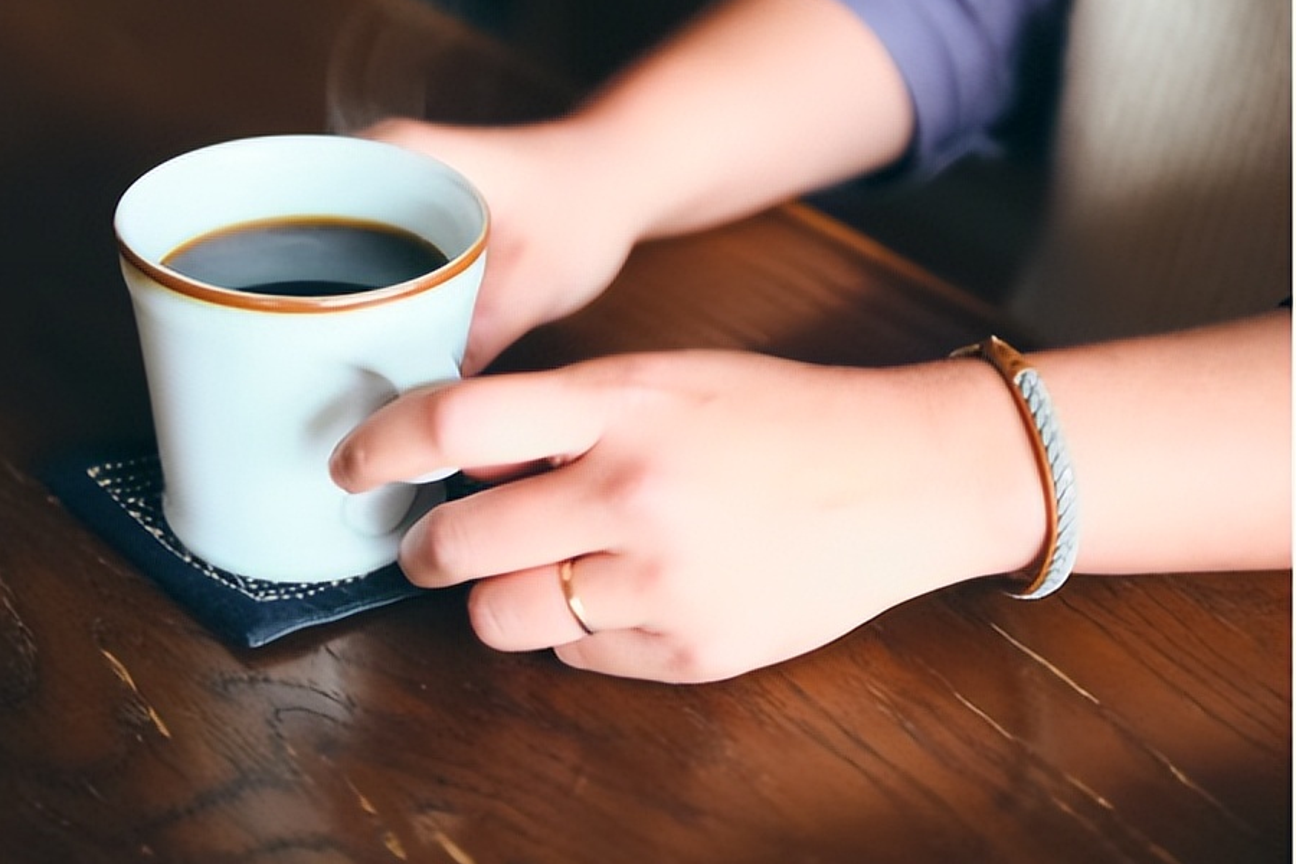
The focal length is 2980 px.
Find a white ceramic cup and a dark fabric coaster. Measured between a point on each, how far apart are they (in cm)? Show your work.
White ceramic cup: pixel (293, 347), depth ≈ 64.8 cm
Dark fabric coaster: pixel (189, 575), depth ≈ 68.0 cm
Offset across the image ≈ 6.0 cm
Depth offset = 68.0 - 64.8 = 3.2 cm
Distance = sqrt(offset across the image^2 + depth offset^2) = sqrt(6.0^2 + 3.2^2) = 6.8 cm
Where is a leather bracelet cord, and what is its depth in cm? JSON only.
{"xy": [1049, 468], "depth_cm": 67.9}
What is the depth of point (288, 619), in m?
0.665
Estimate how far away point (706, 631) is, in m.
0.650
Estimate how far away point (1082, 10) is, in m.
0.970
